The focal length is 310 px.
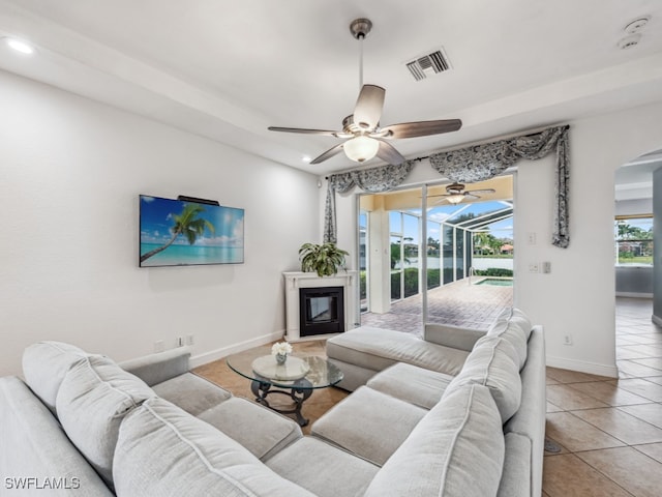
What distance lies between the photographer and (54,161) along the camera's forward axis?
2527 millimetres

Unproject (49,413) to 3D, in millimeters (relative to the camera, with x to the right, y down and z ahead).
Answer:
(-1016, 595, 1101)

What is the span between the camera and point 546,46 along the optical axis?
233cm

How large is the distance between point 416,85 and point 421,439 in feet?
9.52

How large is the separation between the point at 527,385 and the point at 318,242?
4114 mm

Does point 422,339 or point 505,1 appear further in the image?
point 422,339

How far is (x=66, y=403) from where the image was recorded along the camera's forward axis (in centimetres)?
102

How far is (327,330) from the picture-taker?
4598mm

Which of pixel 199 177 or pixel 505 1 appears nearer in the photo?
pixel 505 1

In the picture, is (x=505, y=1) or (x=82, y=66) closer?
(x=505, y=1)

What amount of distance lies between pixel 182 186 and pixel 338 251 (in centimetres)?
227

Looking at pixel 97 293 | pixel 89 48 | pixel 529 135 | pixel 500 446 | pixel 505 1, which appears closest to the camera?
pixel 500 446

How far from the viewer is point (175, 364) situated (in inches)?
82.6

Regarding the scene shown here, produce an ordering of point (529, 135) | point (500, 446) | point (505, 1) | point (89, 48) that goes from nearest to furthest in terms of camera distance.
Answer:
point (500, 446)
point (505, 1)
point (89, 48)
point (529, 135)

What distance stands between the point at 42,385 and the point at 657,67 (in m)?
4.45

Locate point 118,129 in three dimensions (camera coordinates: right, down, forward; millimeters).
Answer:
(-2013, -1121, 2891)

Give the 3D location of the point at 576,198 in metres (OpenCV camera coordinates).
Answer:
(2.60, -0.53, 3.24)

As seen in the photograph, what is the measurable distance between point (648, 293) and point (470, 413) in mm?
9812

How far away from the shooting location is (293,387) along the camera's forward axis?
2.00 meters

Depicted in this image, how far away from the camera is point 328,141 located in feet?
13.6

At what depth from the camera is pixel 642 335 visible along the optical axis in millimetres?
4434

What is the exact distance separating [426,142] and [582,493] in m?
3.44

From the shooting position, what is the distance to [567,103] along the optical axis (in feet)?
9.32
